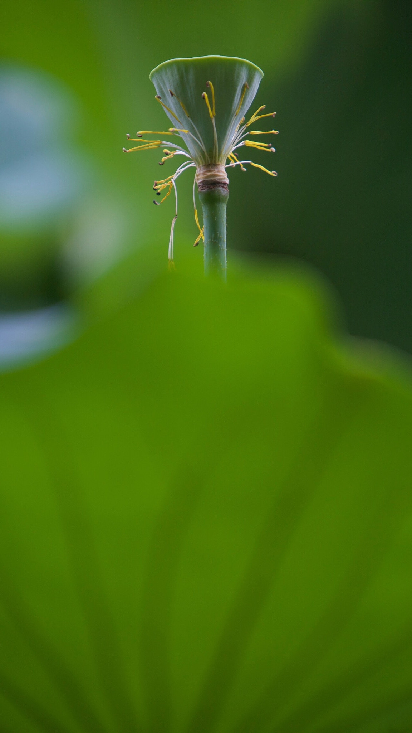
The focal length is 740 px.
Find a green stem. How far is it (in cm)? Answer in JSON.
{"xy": [215, 229], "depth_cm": 20.6}
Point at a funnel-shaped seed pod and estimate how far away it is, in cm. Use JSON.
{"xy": [207, 137], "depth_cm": 22.7}
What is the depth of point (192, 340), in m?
0.100
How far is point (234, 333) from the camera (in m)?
0.101
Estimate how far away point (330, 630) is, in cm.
12.1
